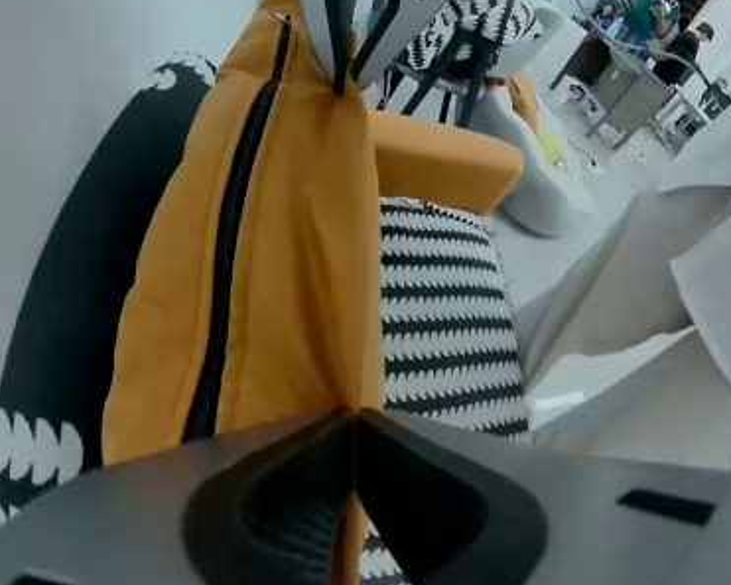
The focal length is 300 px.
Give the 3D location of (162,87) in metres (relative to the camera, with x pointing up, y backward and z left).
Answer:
(0.235, -0.253, 0.236)

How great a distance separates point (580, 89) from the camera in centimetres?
214.9

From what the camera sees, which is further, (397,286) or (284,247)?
(397,286)

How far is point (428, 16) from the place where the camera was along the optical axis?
0.474 ft

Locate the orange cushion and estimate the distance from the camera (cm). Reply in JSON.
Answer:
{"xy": [278, 247], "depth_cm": 13.0}

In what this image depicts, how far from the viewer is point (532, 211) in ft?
3.657

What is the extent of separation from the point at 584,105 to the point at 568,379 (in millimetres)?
2810

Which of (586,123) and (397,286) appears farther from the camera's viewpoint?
(586,123)

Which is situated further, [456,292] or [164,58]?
[456,292]

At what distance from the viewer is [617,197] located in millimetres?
1694

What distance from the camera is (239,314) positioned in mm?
122

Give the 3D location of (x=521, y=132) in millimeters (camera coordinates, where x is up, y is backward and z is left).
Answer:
(558, -910, -565)

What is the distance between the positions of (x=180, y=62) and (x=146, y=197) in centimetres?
22.3

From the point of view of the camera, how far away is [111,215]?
0.200m

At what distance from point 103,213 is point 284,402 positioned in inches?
9.18

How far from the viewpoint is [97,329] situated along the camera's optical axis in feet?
0.590

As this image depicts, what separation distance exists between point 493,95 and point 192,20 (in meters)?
0.995

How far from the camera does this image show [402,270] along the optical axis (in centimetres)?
53.5
